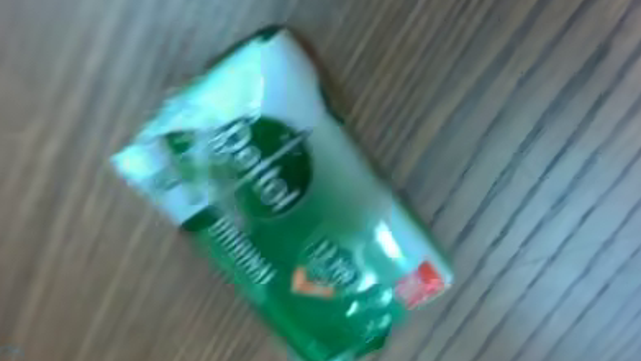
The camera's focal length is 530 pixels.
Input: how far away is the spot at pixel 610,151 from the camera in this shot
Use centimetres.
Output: 16.3
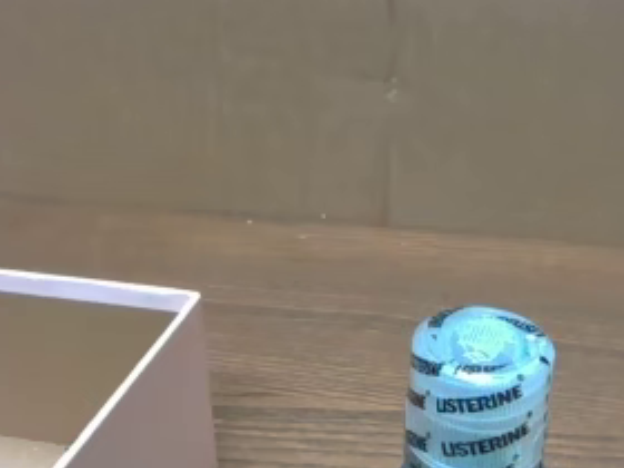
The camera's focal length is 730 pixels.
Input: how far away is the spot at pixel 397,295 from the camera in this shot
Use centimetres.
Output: 52.4
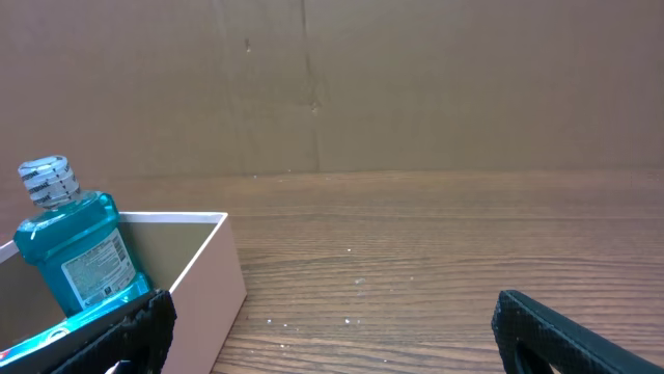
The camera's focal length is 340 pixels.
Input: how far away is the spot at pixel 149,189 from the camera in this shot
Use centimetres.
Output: 63.0
